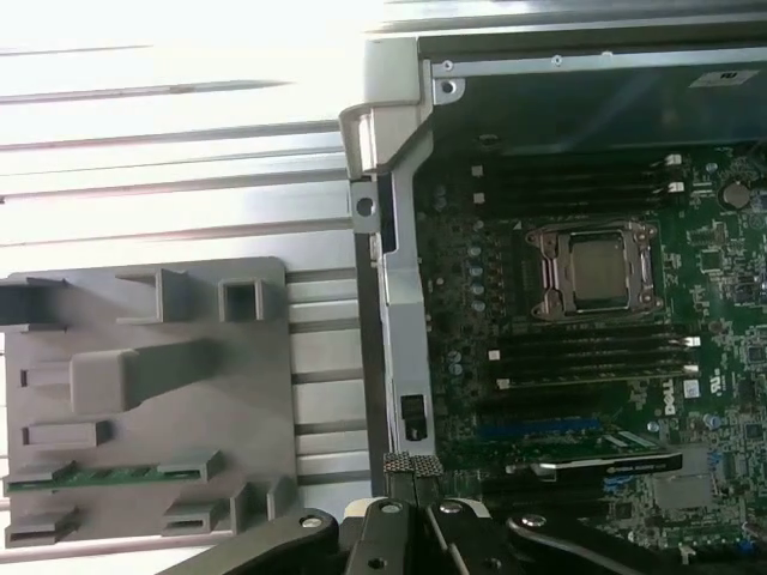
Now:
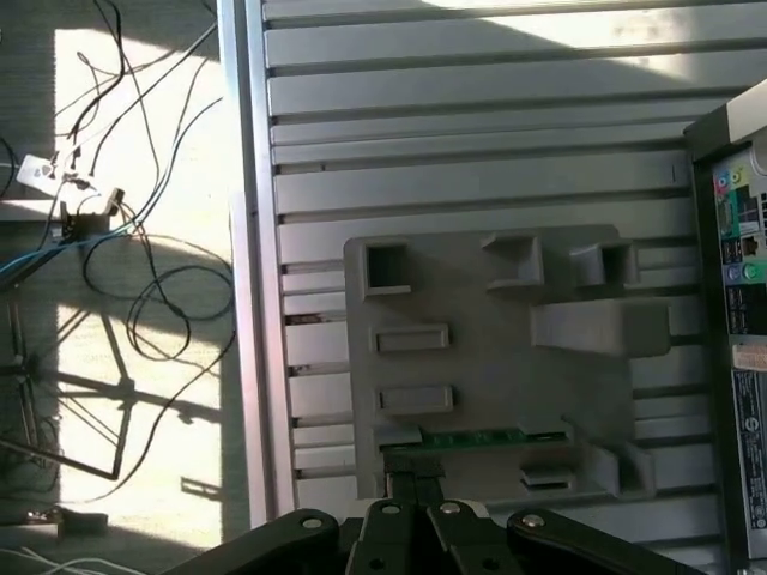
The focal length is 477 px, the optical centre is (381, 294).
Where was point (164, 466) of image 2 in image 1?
hidden
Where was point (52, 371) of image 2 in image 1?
out of view
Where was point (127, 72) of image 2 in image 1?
hidden
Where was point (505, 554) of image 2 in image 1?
on the gripper
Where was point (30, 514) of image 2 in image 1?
out of view
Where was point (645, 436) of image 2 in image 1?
[310, 472]
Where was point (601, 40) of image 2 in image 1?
[274, 68]
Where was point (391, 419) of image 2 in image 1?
[42, 454]
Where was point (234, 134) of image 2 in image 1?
out of view
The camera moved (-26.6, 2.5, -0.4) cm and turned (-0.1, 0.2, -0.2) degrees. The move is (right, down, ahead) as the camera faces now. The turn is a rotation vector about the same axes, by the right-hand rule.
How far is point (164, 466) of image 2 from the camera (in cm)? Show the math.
In image 1: hidden, so can't triangulate
Estimated depth ~ 117.5 cm
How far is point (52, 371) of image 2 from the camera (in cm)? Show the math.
In image 1: out of view, so can't triangulate
Estimated depth ~ 117.1 cm
